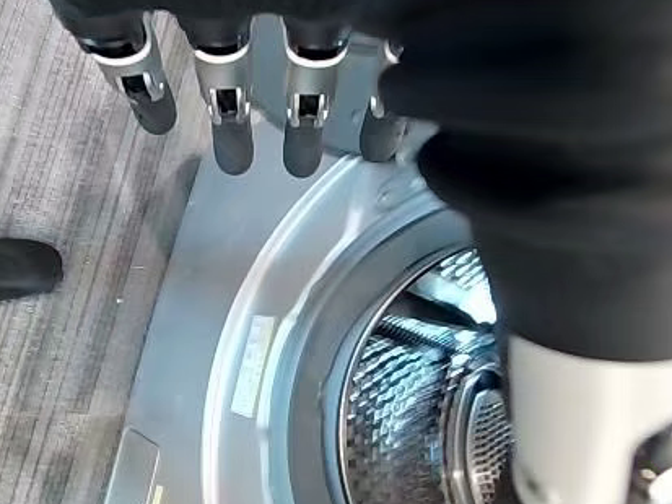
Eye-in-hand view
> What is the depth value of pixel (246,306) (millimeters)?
450 millimeters
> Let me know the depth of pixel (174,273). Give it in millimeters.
584 millimeters
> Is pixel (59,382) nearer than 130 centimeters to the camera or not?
Yes
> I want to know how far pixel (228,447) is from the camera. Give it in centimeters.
41.1 centimeters
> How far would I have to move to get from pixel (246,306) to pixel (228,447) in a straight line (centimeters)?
12.0 centimeters
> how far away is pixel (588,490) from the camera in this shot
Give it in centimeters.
10.2 centimeters
